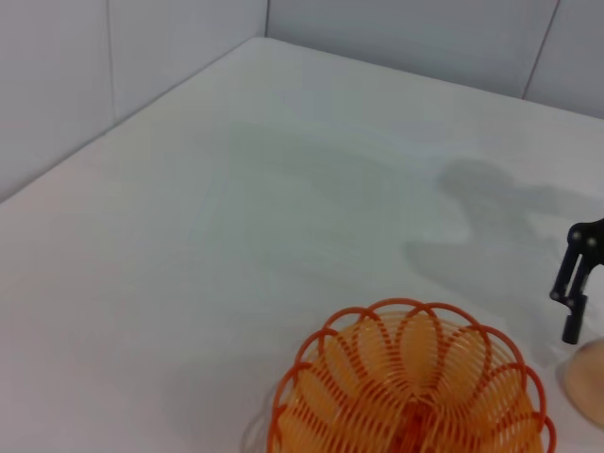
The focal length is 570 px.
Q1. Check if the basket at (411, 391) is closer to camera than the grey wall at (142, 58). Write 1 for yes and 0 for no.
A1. 1

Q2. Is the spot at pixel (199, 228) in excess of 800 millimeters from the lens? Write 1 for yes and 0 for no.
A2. 0

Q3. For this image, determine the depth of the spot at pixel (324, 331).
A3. Around 32.6 centimeters.

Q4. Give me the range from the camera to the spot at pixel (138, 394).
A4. I'd say 33.1 centimeters.

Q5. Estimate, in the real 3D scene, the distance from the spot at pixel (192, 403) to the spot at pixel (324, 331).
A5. approx 8.6 centimeters

